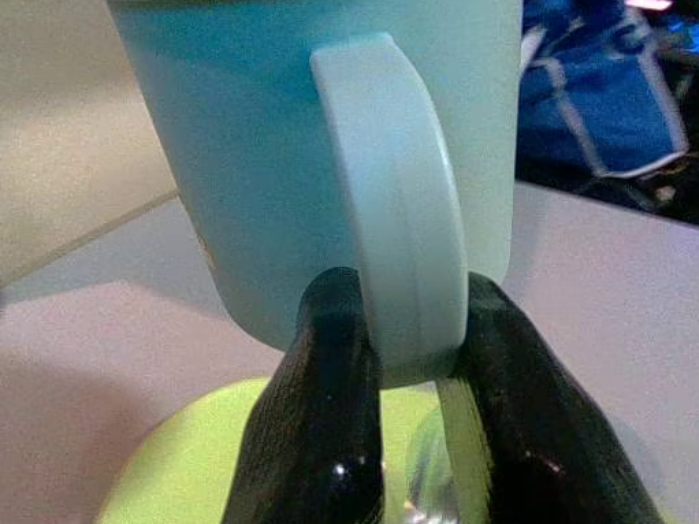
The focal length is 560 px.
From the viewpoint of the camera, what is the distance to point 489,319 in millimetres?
74

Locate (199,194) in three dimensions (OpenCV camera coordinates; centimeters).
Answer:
(-3.1, -1.4, 11.4)

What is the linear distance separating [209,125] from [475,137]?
0.049 meters

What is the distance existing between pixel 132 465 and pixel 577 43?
70.9 cm

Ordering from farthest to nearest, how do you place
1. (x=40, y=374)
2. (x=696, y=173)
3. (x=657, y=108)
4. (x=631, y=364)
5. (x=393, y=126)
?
(x=696, y=173) > (x=657, y=108) > (x=631, y=364) > (x=40, y=374) > (x=393, y=126)

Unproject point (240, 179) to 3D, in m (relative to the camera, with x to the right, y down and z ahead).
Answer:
(-0.020, -0.015, 0.102)

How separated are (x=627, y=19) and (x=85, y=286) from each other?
0.708m

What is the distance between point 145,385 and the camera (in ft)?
0.852

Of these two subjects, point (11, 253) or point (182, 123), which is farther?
point (11, 253)

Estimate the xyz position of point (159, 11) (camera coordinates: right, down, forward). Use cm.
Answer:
(-3.0, -4.0, 8.7)

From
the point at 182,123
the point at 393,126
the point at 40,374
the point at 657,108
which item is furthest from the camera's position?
the point at 657,108

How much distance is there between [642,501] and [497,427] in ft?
0.058

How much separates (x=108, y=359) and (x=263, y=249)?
201 mm

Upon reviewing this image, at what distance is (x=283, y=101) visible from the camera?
8.7 centimetres

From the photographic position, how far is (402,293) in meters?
0.069

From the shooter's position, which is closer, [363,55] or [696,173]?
[363,55]

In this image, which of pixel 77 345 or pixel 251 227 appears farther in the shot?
pixel 77 345

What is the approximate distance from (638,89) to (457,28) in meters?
0.718

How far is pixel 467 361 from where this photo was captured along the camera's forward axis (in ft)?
0.229

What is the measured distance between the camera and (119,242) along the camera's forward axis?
39.1 cm

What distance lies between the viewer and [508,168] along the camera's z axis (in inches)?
4.76

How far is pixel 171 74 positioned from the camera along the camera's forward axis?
0.095 m

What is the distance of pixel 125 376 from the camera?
0.264 metres
